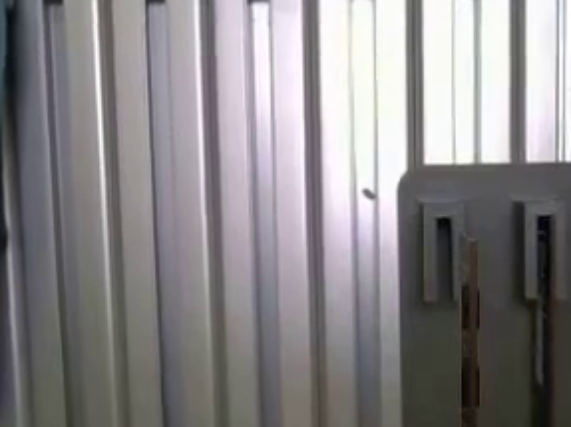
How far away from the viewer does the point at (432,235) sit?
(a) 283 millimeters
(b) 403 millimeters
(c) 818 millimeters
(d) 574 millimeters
a
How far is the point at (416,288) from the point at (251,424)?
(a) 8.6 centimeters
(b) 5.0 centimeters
a
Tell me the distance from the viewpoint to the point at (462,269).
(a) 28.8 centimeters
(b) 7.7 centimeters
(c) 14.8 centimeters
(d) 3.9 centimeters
a
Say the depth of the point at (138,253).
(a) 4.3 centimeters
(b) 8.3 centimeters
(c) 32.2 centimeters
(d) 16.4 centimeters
c
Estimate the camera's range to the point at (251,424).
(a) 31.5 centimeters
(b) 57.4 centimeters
a
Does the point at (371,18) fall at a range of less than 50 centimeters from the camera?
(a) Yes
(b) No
a
